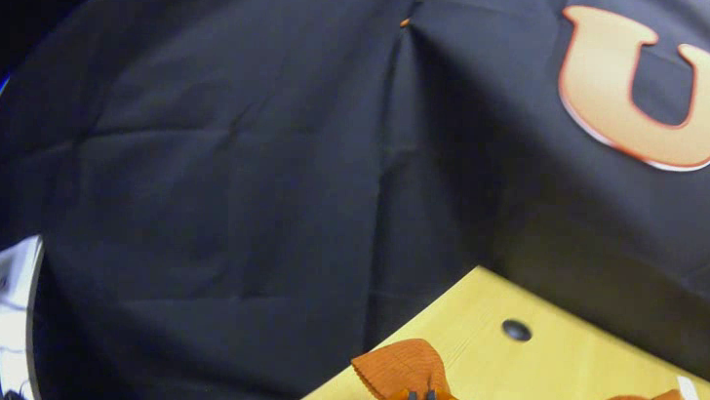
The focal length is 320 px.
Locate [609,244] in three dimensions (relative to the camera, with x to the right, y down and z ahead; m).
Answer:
(0.388, 0.059, 0.361)

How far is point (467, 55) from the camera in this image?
478 mm

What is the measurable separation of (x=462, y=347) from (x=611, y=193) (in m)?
0.343

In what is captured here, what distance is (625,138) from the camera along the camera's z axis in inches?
12.80

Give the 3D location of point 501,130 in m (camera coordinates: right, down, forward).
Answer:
(0.232, -0.142, 0.468)

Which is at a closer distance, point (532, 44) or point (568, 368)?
point (568, 368)

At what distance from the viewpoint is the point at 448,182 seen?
0.580 m

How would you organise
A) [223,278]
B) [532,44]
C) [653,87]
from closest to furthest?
[653,87] → [532,44] → [223,278]

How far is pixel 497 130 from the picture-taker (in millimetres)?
474

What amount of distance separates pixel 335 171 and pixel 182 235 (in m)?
0.307

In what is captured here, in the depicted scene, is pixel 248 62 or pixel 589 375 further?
pixel 248 62

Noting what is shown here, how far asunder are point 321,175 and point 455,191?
25.3 centimetres

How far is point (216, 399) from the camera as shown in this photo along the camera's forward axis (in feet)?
1.878

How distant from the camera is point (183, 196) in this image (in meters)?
0.488

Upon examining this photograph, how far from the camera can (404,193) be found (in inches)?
24.15

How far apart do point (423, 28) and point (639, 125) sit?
424mm

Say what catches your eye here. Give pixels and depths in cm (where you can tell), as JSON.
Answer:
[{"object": "table", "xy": [559, 367], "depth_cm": 30.7}, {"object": "sleeve", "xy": [399, 365]}]

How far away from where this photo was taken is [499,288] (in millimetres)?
503
